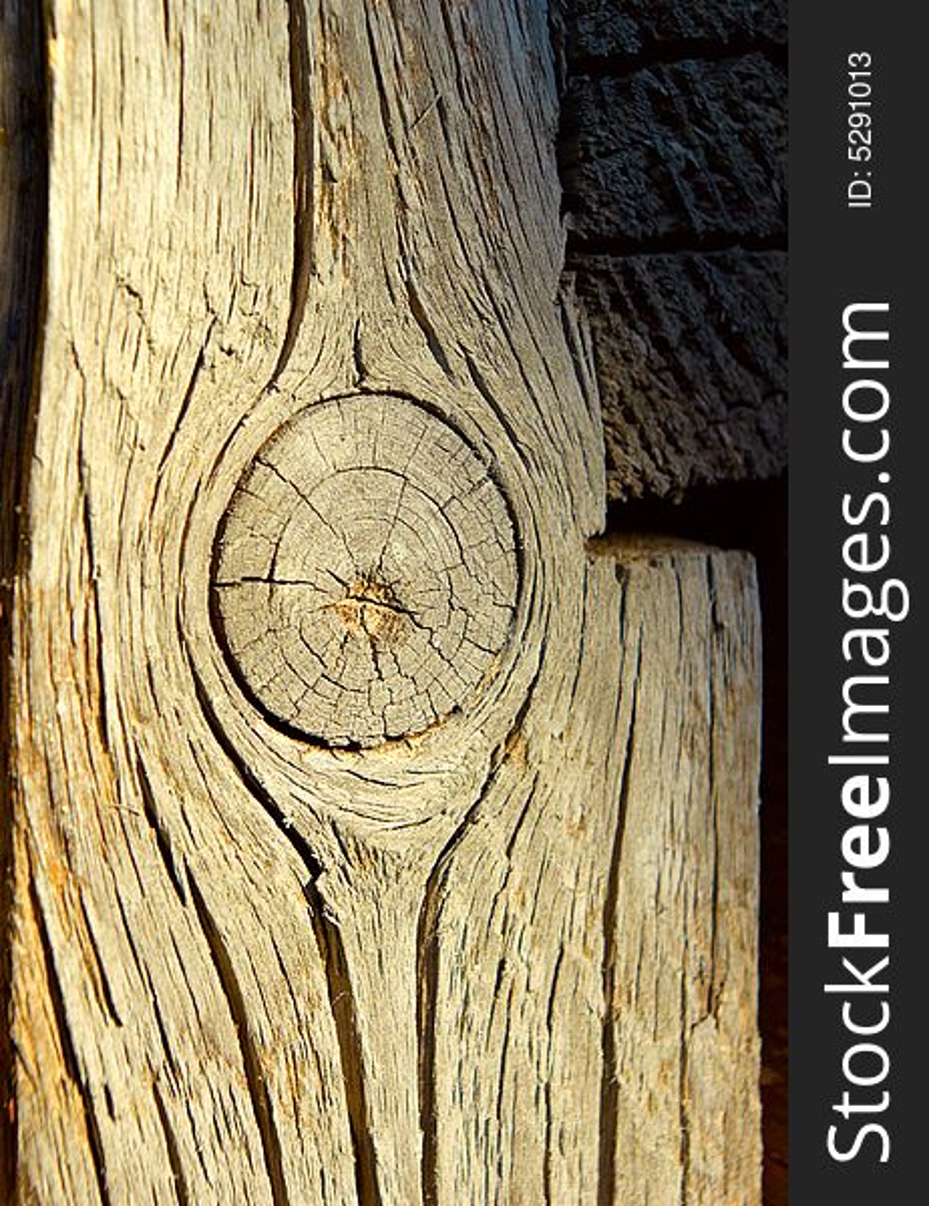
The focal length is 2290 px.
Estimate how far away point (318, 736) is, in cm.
48.8
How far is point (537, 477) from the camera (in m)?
0.515
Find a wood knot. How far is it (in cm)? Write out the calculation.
Pixel: (364, 571)
Opposite edges: (344, 744), (385, 394)
Apparent size = sqrt((385 - 344)**2 + (744 - 394)**2) = 352 px
Actual size ~ 7.5 cm
Distance = focal length * actual size / apparent size = 2290 * 7.5 / 352 = 48.8 cm
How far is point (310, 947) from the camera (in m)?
0.491
